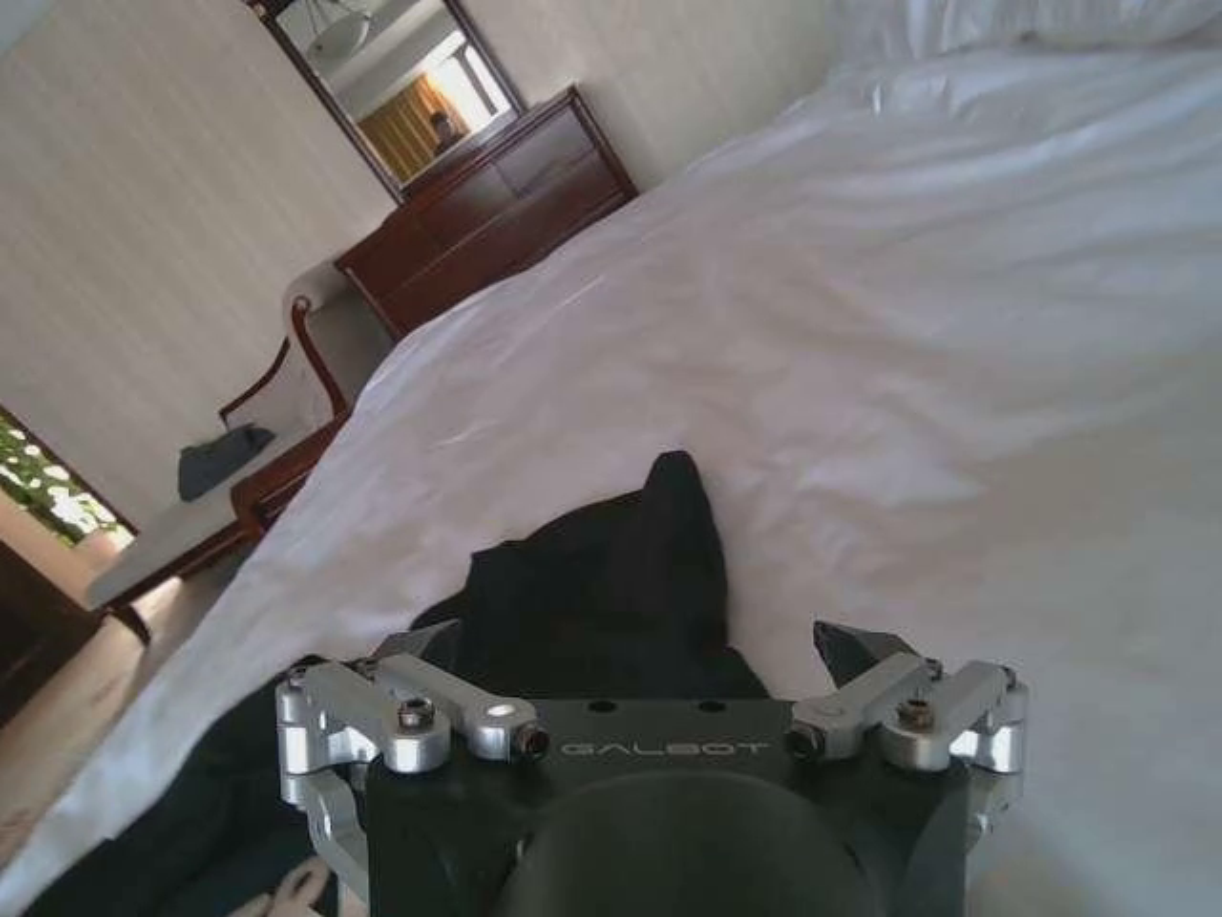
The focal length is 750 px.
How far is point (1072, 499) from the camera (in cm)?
27.5
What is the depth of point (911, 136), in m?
0.72
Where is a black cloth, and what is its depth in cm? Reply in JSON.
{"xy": [600, 606], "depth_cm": 39.3}
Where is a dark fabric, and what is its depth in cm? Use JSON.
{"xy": [205, 463], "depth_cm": 348.5}
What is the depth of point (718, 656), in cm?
30.3
